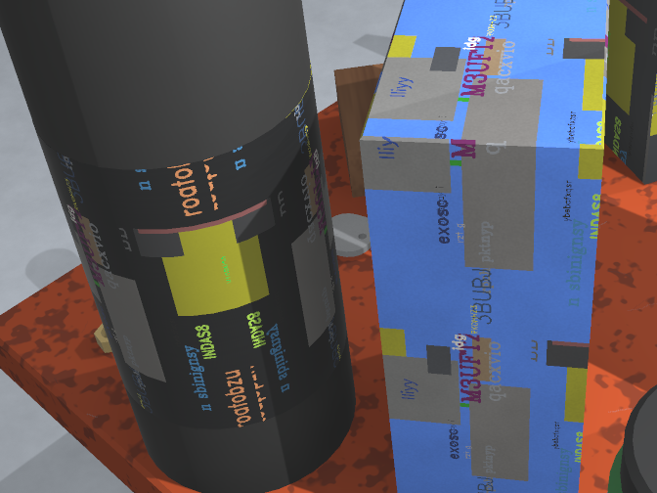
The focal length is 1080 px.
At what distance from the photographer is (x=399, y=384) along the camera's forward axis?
0.34 meters

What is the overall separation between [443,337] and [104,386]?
0.19 meters

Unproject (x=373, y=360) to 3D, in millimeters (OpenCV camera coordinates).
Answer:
(19, 48, 453)

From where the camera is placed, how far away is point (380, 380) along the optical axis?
444 mm

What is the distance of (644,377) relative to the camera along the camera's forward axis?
430mm

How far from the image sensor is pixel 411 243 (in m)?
0.30

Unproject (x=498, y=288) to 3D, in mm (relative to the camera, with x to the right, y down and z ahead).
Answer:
(48, 12, 305)

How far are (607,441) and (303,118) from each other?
17.9 cm

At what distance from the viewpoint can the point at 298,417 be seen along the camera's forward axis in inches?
15.37

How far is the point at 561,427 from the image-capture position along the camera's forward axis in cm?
33.9

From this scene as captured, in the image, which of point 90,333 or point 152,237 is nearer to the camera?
point 152,237

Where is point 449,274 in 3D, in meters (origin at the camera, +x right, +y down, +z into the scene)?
(0.034, 0.008, 0.306)

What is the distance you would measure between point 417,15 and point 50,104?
0.11 metres

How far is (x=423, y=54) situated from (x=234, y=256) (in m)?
0.08

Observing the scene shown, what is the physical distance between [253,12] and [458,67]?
0.06 m

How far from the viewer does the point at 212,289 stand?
0.34 metres

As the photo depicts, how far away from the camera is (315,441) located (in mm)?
405

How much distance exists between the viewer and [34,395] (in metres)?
0.49

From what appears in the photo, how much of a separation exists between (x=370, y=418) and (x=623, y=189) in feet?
0.59
